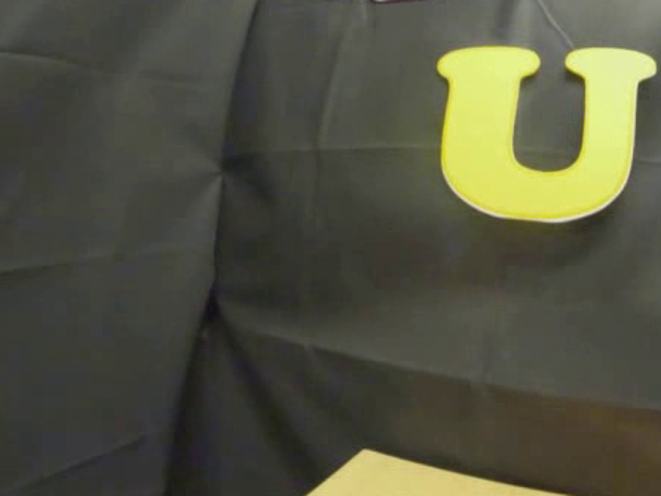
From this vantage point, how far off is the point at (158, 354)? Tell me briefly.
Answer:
From the viewpoint of this photo, the point at (158, 354) is 936 mm away.
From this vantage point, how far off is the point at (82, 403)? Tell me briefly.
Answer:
From the viewpoint of this photo, the point at (82, 403) is 781 mm away.
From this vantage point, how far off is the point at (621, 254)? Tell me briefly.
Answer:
From the viewpoint of this photo, the point at (621, 254) is 604 mm away.
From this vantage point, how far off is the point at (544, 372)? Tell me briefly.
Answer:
From the viewpoint of this photo, the point at (544, 372) is 646 mm away.
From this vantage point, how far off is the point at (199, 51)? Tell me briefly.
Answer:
From the viewpoint of this photo, the point at (199, 51) is 990 mm away.
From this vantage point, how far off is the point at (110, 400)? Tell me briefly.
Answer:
From the viewpoint of this photo, the point at (110, 400) is 834 mm away.
